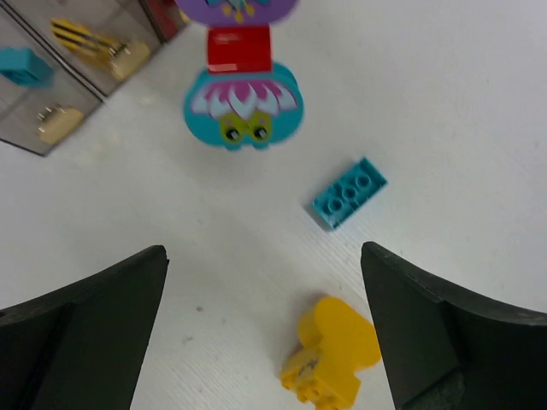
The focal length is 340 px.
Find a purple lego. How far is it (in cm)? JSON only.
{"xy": [215, 13], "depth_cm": 16.1}
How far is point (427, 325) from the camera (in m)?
0.085
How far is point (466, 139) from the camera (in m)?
0.315
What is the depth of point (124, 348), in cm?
10.8
